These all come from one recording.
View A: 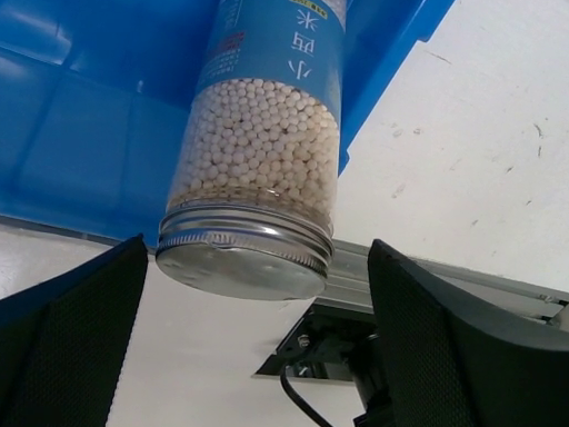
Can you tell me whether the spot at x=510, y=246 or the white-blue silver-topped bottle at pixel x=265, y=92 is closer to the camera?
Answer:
white-blue silver-topped bottle at pixel x=265, y=92
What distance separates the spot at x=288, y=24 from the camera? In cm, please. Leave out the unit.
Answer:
15.5
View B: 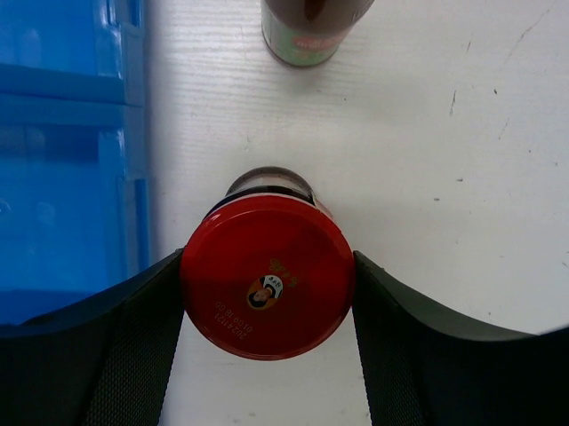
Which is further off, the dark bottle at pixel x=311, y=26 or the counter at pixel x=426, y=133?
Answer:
counter
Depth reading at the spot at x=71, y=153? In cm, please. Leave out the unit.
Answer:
24.0
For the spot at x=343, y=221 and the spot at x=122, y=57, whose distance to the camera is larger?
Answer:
spot at x=343, y=221
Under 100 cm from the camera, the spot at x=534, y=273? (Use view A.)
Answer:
yes
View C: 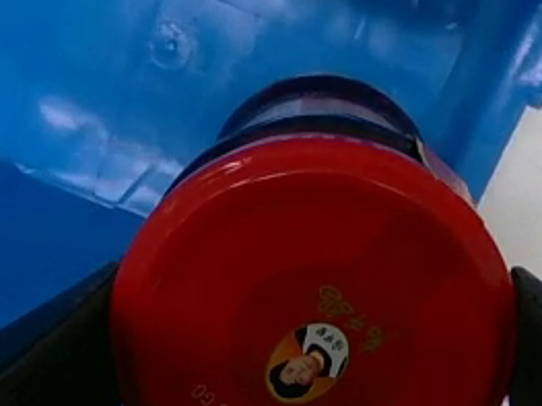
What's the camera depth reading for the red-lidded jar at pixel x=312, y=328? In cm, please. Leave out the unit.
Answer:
12.6
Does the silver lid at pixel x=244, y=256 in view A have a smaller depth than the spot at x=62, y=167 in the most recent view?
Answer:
yes
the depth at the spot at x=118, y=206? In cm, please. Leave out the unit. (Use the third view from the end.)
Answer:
16.8
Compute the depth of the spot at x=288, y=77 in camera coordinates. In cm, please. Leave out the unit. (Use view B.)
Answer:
23.6
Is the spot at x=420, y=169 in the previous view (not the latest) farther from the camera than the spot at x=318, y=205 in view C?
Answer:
yes
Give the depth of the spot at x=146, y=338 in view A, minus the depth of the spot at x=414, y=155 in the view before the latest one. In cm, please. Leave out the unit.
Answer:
12.4
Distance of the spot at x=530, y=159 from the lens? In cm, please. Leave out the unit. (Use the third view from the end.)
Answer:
34.9
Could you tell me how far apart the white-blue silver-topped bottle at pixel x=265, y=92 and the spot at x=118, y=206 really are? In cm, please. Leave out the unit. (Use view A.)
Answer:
7.4
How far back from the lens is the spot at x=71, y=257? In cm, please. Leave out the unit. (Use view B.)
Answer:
25.7
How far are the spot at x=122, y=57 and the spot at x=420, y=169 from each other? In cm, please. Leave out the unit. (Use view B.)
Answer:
20.4
